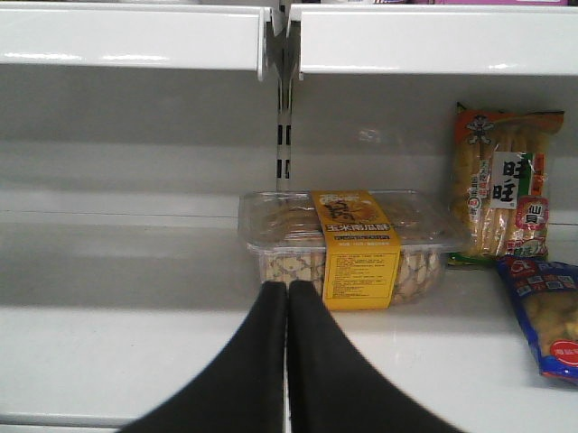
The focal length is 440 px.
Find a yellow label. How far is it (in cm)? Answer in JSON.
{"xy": [348, 244], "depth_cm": 43.3}
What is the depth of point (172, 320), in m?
0.461
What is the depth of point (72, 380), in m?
0.385
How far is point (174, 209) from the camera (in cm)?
65.9
